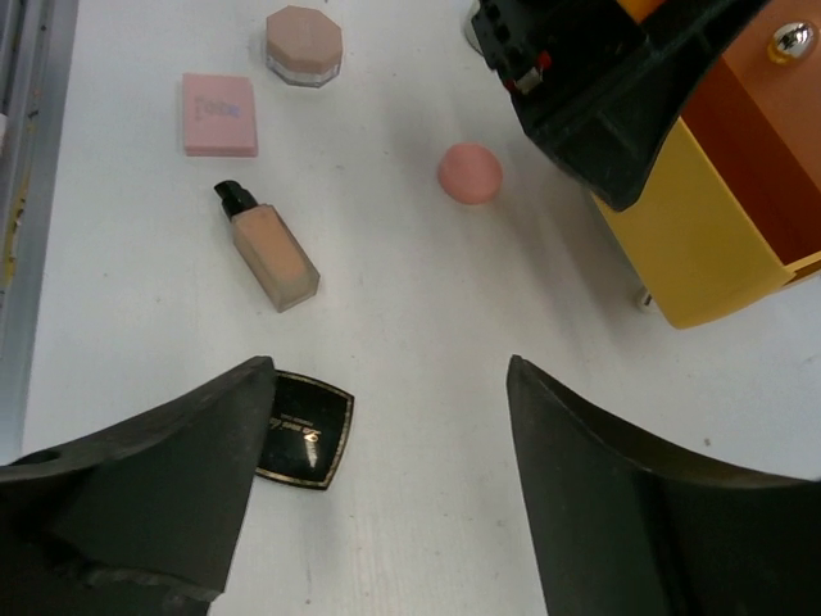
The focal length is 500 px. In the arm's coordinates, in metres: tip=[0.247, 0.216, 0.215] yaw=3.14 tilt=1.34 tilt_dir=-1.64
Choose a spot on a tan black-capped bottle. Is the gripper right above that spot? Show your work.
Tan black-capped bottle: at (267, 249)
Where the gripper would land: (316, 464)
Offset right in the image ≈ -0.046 m
Offset up in the image ≈ 0.135 m
Image right, in the arm's axes = (cos(yaw), sin(yaw)) = (cos(3.14), sin(3.14)) = (-1.000, 0.002)
Image up, in the arm's axes = (-sin(yaw), cos(yaw)) = (-0.002, -1.000)
Move = offset right × image right + offset up × image up = -0.046 × (-1.000, 0.002) + 0.135 × (-0.002, -1.000) = (0.046, -0.135) m
New position = tip + move = (0.247, 0.216) + (0.046, -0.135) = (0.293, 0.081) m
Distance to move = √(0.046² + (-0.135)²) = 0.143 m
Lined up (within 0.02 m)? 0.143 ≥ 0.02, so no
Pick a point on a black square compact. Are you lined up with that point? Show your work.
Black square compact: at (307, 429)
Where the gripper would land: (316, 464)
Offset right in the image ≈ -0.008 m
Offset up in the image ≈ 0.020 m
Image right, in the arm's axes = (cos(yaw), sin(yaw)) = (cos(3.14), sin(3.14)) = (-1.000, 0.002)
Image up, in the arm's axes = (-sin(yaw), cos(yaw)) = (-0.002, -1.000)
Move = offset right × image right + offset up × image up = -0.008 × (-1.000, 0.002) + 0.020 × (-0.002, -1.000) = (0.008, -0.020) m
New position = tip + move = (0.247, 0.216) + (0.008, -0.020) = (0.255, 0.196) m
Distance to move = √(0.008² + (-0.020)²) = 0.022 m
Lined up (within 0.02 m)? 0.022 ≥ 0.02, so no
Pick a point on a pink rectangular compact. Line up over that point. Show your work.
Pink rectangular compact: at (220, 114)
Where the gripper would land: (316, 464)
Offset right in the image ≈ -0.099 m
Offset up in the image ≈ 0.262 m
Image right, in the arm's axes = (cos(yaw), sin(yaw)) = (cos(3.14), sin(3.14)) = (-1.000, 0.002)
Image up, in the arm's axes = (-sin(yaw), cos(yaw)) = (-0.002, -1.000)
Move = offset right × image right + offset up × image up = -0.099 × (-1.000, 0.002) + 0.262 × (-0.002, -1.000) = (0.098, -0.262) m
New position = tip + move = (0.247, 0.216) + (0.098, -0.262) = (0.345, -0.046) m
Distance to move = √(0.098² + (-0.262)²) = 0.280 m
Lined up before the move (within 0.02 m)? 0.280 ≥ 0.02, so no
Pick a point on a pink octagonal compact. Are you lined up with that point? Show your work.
Pink octagonal compact: at (304, 42)
Where the gripper would land: (316, 464)
Offset right in the image ≈ -0.043 m
Offset up in the image ≈ 0.337 m
Image right, in the arm's axes = (cos(yaw), sin(yaw)) = (cos(3.14), sin(3.14)) = (-1.000, 0.002)
Image up, in the arm's axes = (-sin(yaw), cos(yaw)) = (-0.002, -1.000)
Move = offset right × image right + offset up × image up = -0.043 × (-1.000, 0.002) + 0.337 × (-0.002, -1.000) = (0.042, -0.337) m
New position = tip + move = (0.247, 0.216) + (0.042, -0.337) = (0.289, -0.121) m
Distance to move = √(0.042² + (-0.337)²) = 0.340 m
Lined up (within 0.02 m)? 0.340 ≥ 0.02, so no
